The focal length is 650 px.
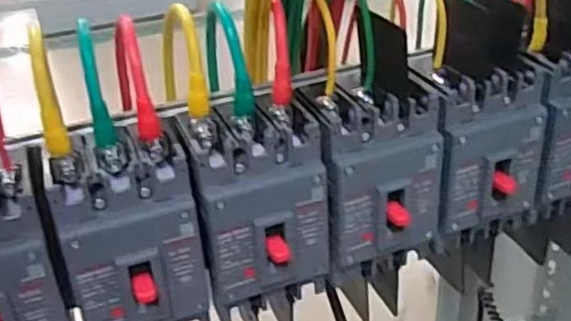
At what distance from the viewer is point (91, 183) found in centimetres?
34.7

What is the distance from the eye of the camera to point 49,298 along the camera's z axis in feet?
1.170

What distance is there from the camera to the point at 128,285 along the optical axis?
37.0 cm

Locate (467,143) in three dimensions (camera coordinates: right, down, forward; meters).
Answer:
(0.118, -0.011, 0.420)

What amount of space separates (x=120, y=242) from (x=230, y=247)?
6.5cm

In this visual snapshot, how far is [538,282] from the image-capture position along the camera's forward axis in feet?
2.101

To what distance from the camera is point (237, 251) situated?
0.390 m

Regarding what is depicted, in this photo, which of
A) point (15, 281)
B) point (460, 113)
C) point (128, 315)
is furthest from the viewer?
point (460, 113)

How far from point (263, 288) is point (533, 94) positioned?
0.716 feet

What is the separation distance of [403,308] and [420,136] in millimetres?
866

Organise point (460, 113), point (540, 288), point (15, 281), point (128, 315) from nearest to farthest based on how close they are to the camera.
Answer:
point (15, 281)
point (128, 315)
point (460, 113)
point (540, 288)

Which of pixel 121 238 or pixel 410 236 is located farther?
pixel 410 236

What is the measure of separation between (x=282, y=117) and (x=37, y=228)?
0.157 metres

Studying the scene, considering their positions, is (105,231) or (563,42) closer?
(105,231)

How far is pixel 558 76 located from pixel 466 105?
0.221ft

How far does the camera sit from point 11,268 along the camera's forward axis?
33.9 cm

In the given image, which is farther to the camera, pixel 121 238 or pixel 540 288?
pixel 540 288

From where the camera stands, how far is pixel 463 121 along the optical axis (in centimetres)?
42.3

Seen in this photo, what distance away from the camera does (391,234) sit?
42.8 centimetres

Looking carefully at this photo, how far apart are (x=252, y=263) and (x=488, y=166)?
6.66 inches

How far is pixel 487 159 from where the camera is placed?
0.429m

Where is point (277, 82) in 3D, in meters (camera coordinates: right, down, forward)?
(-0.005, -0.047, 0.392)

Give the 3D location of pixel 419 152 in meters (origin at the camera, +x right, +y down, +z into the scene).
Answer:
(0.084, -0.005, 0.409)
